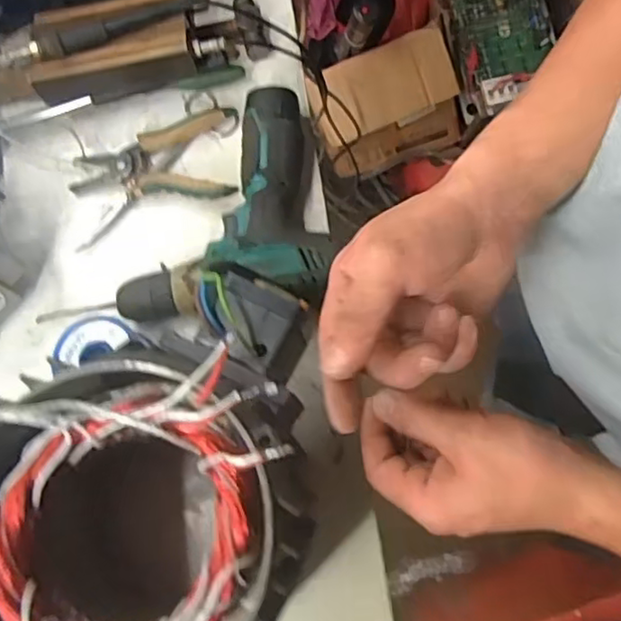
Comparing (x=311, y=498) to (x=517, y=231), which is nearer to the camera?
(x=517, y=231)

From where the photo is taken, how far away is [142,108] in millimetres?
610

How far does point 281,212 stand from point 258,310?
154 millimetres

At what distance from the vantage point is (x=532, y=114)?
0.32m

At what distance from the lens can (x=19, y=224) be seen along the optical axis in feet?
1.92

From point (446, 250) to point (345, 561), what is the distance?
315 millimetres

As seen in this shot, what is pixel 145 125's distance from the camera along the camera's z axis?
24.16 inches

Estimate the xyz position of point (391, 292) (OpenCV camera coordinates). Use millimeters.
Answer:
(38, -10, 300)

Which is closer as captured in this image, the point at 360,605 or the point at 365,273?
the point at 365,273

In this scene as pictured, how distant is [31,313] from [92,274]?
0.201ft

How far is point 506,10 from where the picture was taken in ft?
3.45

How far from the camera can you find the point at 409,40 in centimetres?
96.5

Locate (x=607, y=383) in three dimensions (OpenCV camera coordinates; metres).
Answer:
(0.169, 0.040, 0.363)

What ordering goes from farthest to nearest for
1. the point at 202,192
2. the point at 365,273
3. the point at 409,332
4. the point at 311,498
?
the point at 202,192, the point at 311,498, the point at 409,332, the point at 365,273

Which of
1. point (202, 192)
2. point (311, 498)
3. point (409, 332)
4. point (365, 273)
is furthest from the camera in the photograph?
point (202, 192)

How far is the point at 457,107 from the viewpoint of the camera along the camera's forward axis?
1125 mm

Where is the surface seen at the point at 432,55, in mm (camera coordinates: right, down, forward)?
(200, -418, 981)

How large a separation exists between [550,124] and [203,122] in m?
0.36

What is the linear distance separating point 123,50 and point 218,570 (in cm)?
42.4

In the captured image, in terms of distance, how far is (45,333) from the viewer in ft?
1.81

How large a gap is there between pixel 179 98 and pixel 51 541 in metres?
0.39

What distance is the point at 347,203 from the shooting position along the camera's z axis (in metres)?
1.41

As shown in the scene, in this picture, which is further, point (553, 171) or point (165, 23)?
point (165, 23)
